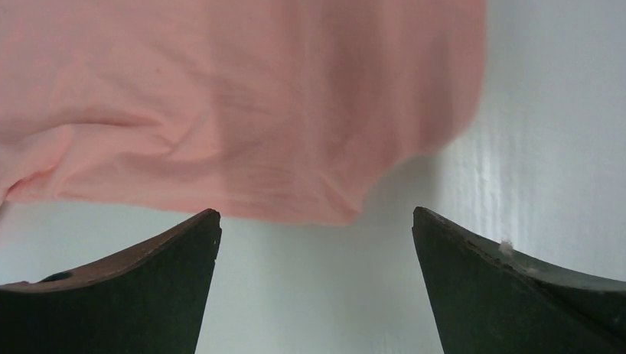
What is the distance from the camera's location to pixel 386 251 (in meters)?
0.230

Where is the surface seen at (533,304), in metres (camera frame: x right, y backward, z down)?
(0.045, -0.066, 0.026)

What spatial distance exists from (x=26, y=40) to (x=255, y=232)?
0.279 meters

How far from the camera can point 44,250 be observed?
13.25 inches

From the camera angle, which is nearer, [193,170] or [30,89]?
[193,170]

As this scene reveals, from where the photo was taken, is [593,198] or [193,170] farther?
[193,170]

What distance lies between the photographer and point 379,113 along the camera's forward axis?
215mm

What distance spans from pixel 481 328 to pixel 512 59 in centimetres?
16.7

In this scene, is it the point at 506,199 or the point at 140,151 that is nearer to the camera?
the point at 506,199

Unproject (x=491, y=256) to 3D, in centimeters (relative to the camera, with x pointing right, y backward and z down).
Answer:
(4.8, -8.8, 2.2)

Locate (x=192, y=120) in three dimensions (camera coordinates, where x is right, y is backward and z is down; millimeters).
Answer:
(-94, -258, -44)

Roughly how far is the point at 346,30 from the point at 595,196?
18.2cm

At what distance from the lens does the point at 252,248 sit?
0.262m

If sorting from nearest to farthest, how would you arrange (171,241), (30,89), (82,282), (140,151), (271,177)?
(82,282)
(171,241)
(271,177)
(140,151)
(30,89)

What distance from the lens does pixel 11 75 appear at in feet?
1.032

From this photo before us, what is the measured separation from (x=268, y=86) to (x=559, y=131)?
186 mm

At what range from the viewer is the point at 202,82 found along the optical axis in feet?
0.826

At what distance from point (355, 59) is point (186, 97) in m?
0.134

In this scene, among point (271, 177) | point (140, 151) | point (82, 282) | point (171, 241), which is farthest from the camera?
point (140, 151)

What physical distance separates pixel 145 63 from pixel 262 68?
0.104 m

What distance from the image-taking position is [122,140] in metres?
0.279

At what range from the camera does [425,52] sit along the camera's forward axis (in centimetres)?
20.4

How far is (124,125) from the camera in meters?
0.279
